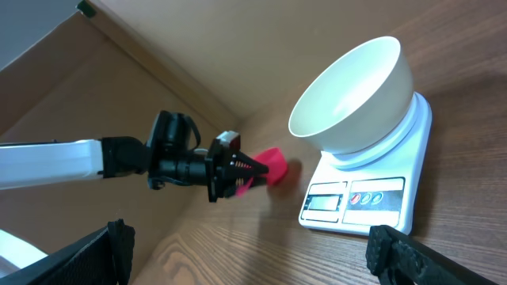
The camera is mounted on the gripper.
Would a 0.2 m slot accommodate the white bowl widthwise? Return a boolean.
True

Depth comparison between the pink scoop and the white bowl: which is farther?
pink scoop

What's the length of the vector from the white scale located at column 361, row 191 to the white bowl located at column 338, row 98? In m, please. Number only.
0.164

